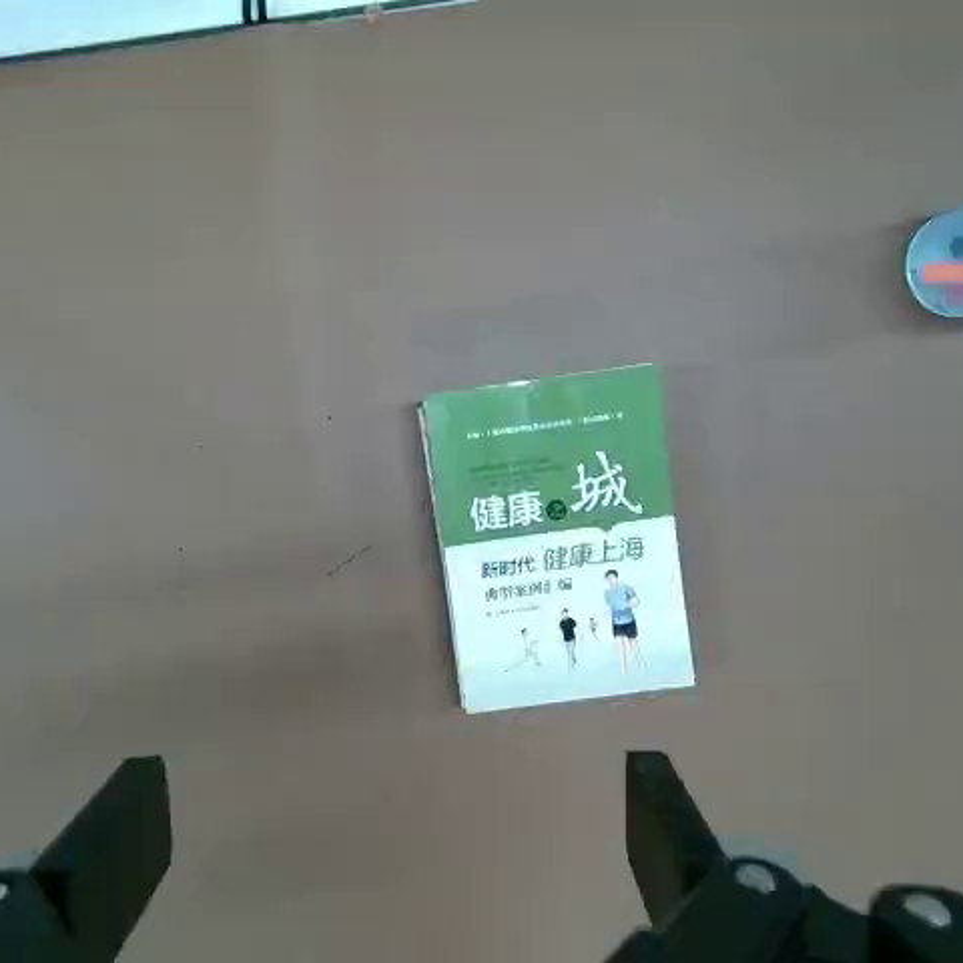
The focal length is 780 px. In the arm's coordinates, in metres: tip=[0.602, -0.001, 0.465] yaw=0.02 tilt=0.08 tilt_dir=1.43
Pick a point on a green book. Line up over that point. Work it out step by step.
Green book: pixel (558, 534)
Spot straight below the gripper: (430, 534)
Offset right in the picture ≈ 0.095 m
Offset up in the picture ≈ 0.002 m
Picture right, in the arm's axes = (cos(yaw), sin(yaw)) = (cos(0.02), sin(0.02)) = (1.000, 0.020)
Picture up, in the arm's axes = (-sin(yaw), cos(yaw)) = (-0.020, 1.000)
Move = offset right × picture right + offset up × picture up = 0.095 × (1.000, 0.020) + 0.002 × (-0.020, 1.000) = (0.095, 0.004) m
New position = tip + move = (0.602, -0.001) + (0.095, 0.004) = (0.697, 0.003) m
Length of the move = √(0.095² + 0.004²) = 0.095 m
Already lined up (within 0.02 m)? 0.095 ≥ 0.02, so no
